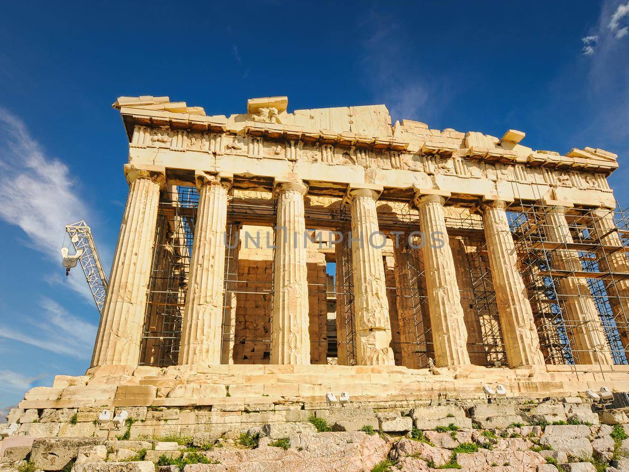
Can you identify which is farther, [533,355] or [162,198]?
[162,198]

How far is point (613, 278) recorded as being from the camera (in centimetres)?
1761

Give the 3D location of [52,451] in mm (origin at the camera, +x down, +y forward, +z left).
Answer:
(3667, 8508, 4453)

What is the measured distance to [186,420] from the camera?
11020 mm

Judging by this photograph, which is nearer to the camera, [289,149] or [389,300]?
[289,149]

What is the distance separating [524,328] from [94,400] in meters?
13.1

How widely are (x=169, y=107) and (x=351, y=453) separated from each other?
45.8ft

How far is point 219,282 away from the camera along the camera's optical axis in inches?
608

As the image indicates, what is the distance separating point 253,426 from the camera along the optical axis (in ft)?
34.8

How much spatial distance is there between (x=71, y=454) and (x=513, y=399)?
918 cm

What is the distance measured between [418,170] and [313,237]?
17.6 feet

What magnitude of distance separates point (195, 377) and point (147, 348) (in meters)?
6.92

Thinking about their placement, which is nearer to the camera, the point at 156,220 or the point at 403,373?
the point at 403,373

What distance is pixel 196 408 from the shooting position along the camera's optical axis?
1147 centimetres

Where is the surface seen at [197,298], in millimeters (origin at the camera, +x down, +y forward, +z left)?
(1890, 14969, 3536)

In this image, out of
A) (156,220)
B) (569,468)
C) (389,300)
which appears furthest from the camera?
(389,300)

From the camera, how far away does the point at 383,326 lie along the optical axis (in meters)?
15.5

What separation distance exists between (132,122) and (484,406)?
14538mm

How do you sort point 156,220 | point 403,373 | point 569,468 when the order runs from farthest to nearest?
point 156,220
point 403,373
point 569,468

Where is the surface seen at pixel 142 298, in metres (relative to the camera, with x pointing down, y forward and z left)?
(1.88, 15.10, 5.21)

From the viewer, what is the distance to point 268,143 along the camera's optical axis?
18.2 metres

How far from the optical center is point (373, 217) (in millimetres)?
17593

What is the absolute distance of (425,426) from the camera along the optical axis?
29.5ft
